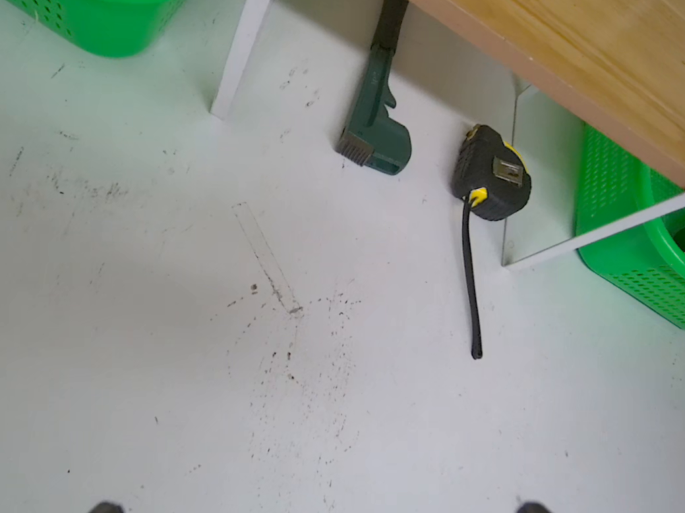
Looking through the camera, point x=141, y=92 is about 315 millimetres away.
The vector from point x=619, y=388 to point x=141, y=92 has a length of 489 millimetres.
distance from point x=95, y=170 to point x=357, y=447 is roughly 248 millimetres
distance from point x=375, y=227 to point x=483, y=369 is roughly 143 millimetres
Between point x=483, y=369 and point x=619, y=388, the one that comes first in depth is point x=483, y=369.
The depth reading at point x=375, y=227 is 368 millimetres.
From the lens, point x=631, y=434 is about 425 millimetres away.
